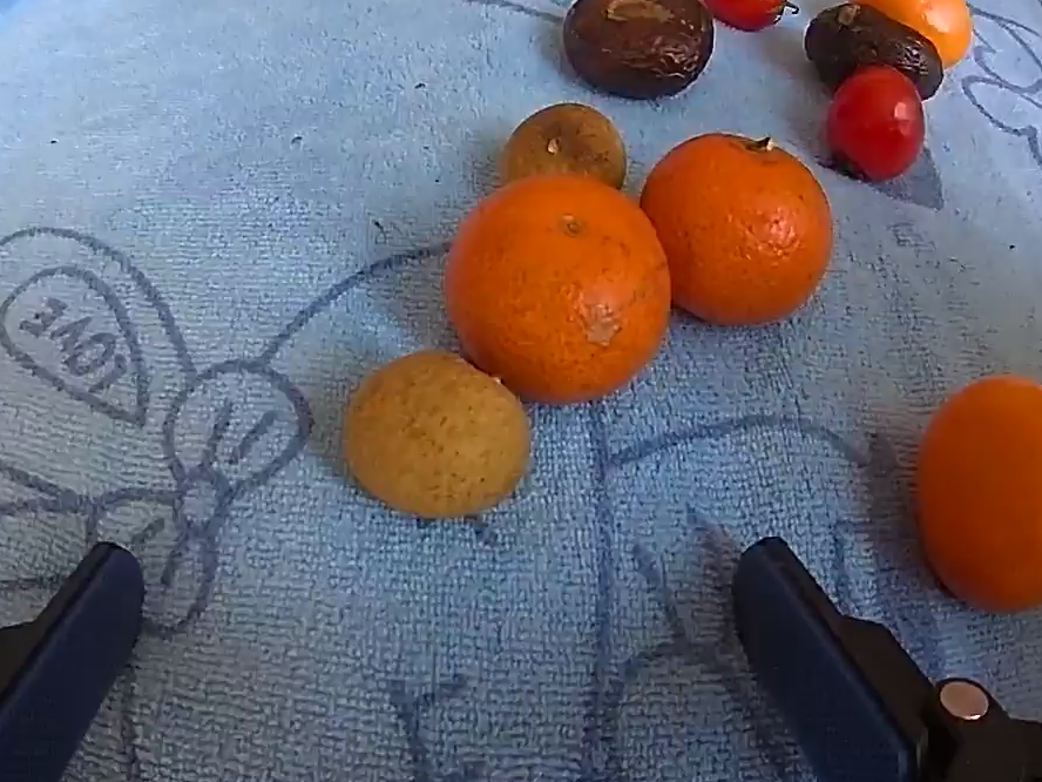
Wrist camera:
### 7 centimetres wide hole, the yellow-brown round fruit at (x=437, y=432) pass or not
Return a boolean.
true

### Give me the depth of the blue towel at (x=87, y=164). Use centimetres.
About 16.7 centimetres from the camera.

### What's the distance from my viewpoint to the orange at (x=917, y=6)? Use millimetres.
168 millimetres from the camera.

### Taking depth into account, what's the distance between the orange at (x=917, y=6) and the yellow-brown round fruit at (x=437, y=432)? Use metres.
roughly 0.202 metres

